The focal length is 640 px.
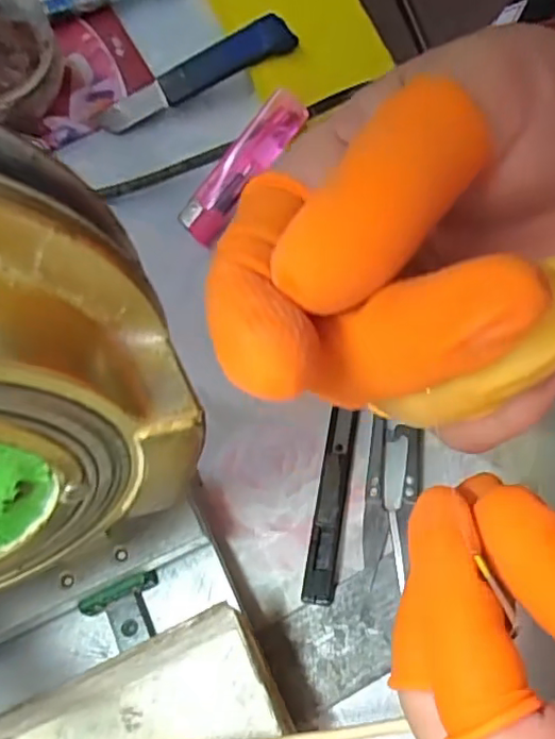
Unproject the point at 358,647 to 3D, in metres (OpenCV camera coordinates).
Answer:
(0.031, 0.108, 0.226)

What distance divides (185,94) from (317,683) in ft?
0.988

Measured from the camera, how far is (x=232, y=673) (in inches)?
8.29

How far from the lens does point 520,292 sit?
3.86 inches

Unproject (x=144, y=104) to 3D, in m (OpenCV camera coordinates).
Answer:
(-0.066, -0.128, 0.378)

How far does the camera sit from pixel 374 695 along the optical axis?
22.0 centimetres

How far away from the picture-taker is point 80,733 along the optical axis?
0.207 meters

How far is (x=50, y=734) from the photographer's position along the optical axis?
0.680 ft

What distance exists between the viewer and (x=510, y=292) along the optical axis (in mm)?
98

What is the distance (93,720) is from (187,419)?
142 millimetres

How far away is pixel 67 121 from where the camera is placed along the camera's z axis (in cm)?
38.6

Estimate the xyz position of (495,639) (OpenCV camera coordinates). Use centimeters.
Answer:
(4.0, 5.0, 10.7)

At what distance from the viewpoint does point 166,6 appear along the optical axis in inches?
16.33

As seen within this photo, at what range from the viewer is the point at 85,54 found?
16.14 inches

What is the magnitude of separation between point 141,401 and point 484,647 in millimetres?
80
